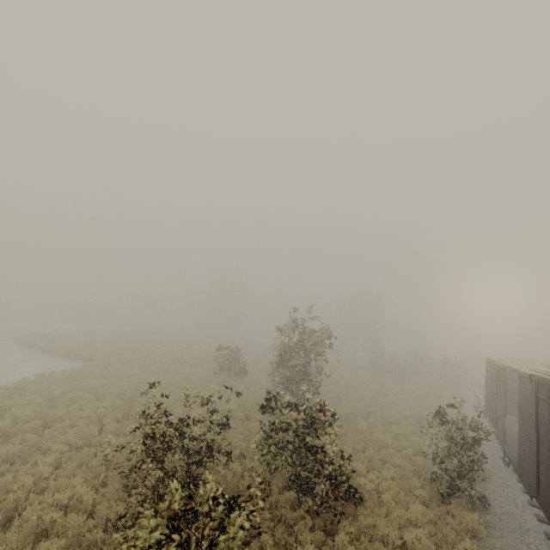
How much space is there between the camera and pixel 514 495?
35.1ft

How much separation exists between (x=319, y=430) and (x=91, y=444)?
9069 millimetres

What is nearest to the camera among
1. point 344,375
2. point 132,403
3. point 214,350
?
point 132,403

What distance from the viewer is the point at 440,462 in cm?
1099

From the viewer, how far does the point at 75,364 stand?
23125 millimetres

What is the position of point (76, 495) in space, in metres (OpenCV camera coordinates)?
(-5.52, 6.11, 7.62)

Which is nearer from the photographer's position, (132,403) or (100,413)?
(100,413)

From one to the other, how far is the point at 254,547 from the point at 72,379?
56.2 ft

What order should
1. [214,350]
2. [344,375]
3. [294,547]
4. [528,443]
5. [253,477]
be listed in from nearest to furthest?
[253,477] → [294,547] → [528,443] → [344,375] → [214,350]

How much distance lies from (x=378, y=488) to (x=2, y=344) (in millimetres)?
34603

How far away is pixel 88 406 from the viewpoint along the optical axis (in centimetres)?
1403

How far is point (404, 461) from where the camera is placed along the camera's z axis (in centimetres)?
1209

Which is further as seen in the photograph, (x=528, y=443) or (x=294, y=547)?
(x=528, y=443)

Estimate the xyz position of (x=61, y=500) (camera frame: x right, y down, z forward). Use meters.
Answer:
(-5.82, 6.14, 7.49)

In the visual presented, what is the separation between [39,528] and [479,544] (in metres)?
12.0

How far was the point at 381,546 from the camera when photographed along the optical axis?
7.46m

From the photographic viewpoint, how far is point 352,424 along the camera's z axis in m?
17.5

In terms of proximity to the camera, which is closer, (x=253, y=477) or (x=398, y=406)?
(x=253, y=477)

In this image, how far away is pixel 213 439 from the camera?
7.03 metres
